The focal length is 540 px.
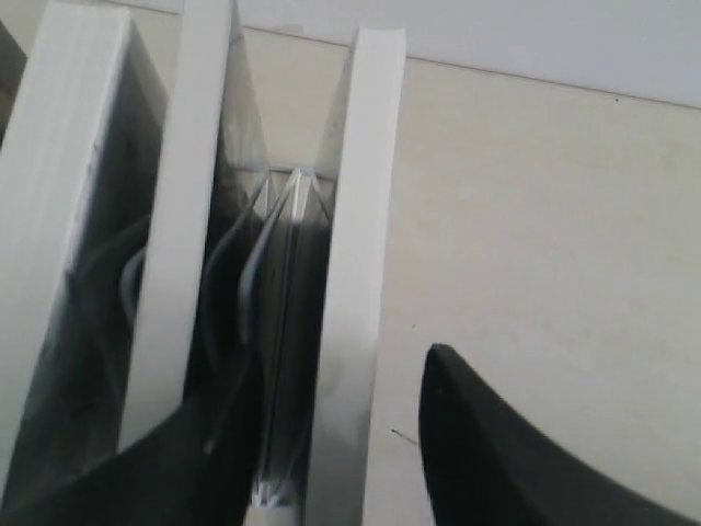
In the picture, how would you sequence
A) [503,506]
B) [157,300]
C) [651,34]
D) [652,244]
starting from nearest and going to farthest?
[503,506] < [157,300] < [651,34] < [652,244]

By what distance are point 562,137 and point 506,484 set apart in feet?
1.02

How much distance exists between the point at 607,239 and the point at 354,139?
0.863ft

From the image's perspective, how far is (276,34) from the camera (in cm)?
34.7

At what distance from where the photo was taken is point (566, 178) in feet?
1.10

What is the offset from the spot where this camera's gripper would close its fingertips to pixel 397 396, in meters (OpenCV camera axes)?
(0.028, 0.056, 0.184)

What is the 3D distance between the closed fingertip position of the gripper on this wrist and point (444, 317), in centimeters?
20.3

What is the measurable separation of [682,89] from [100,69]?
347mm

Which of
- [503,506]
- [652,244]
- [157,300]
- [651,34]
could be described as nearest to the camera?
[503,506]

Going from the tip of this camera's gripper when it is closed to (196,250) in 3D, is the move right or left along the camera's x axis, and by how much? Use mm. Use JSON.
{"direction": "left", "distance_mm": 29}

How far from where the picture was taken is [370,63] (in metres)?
0.12

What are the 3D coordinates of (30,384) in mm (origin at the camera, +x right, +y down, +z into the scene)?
(-60, 27, 102)

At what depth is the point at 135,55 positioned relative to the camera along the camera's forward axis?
0.13m

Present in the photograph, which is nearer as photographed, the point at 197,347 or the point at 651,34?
the point at 197,347

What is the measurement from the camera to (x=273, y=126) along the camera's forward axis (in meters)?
0.33

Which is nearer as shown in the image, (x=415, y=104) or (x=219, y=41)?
(x=219, y=41)

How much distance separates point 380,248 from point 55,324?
0.218 feet

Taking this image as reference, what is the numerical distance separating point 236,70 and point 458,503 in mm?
104

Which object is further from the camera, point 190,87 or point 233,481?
point 190,87

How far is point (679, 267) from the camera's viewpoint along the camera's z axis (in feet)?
1.08

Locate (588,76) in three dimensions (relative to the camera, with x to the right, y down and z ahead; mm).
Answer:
(150, -103, 342)

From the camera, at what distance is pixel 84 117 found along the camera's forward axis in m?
0.11

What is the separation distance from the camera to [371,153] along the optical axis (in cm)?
11.9

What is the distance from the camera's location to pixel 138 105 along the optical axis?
136 millimetres

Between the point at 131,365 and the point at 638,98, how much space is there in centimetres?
35.9

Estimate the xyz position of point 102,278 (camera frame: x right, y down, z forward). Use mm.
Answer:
(-58, 9, 128)

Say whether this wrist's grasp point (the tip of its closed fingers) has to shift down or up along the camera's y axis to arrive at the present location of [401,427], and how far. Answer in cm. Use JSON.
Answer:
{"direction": "down", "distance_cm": 7.2}
